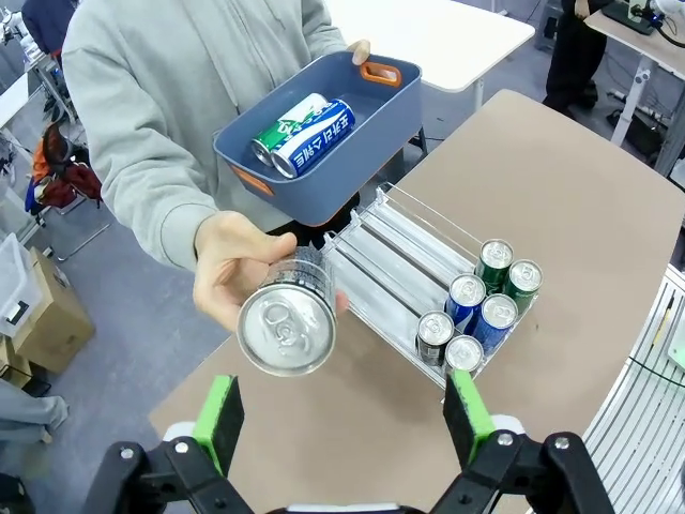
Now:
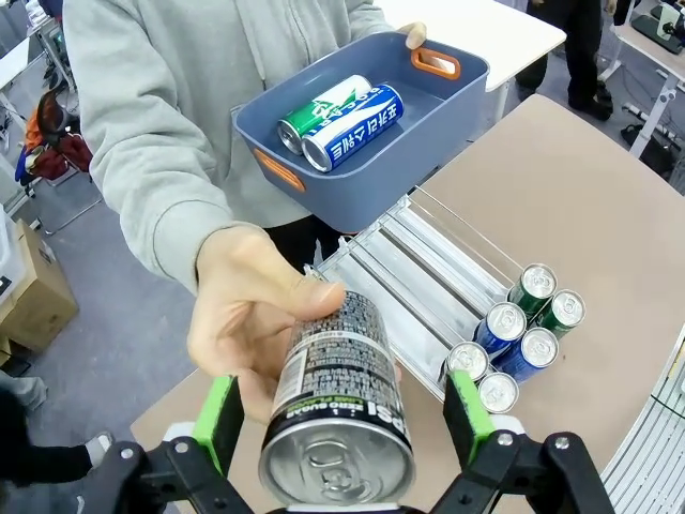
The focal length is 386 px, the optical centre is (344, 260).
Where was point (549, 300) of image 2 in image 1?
[508, 270]
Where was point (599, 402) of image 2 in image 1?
[575, 365]
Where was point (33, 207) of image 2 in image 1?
[44, 235]
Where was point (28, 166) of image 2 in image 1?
[37, 196]
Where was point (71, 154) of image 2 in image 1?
[77, 182]
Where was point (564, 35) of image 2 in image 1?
[533, 31]
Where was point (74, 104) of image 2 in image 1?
[76, 134]
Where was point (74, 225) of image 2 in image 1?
[85, 250]
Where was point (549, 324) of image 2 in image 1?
[510, 292]
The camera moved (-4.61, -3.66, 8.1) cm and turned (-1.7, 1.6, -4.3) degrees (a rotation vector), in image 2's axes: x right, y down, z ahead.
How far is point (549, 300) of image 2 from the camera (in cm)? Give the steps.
In image 1: (508, 270)
Lens distortion: too large to triangulate
Depth ≈ 46.6 cm
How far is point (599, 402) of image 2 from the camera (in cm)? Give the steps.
In image 1: (575, 365)
Lens distortion: too large to triangulate
Depth ≈ 50.0 cm
